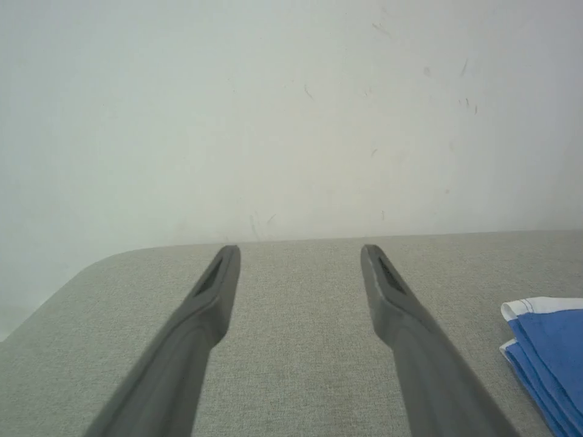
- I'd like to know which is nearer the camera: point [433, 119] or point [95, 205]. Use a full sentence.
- Between point [433, 119] and point [95, 205], the one closer to the camera is point [433, 119].
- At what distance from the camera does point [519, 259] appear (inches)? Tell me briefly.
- The camera is separated from point [519, 259] by 15.0 in.
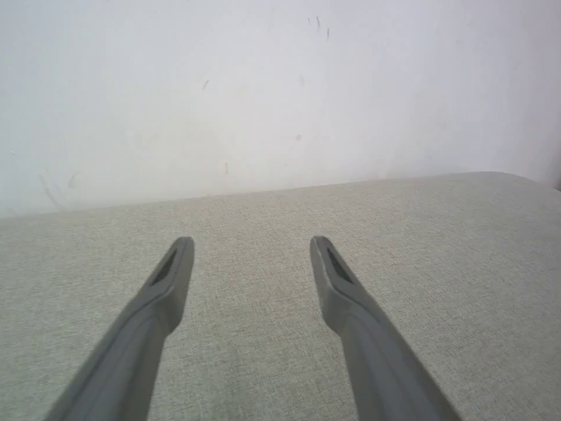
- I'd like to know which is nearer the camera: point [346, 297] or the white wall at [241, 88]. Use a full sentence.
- Between point [346, 297] and the white wall at [241, 88], the one closer to the camera is point [346, 297].
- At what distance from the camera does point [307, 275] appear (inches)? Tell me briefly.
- The camera is separated from point [307, 275] by 9.4 in.
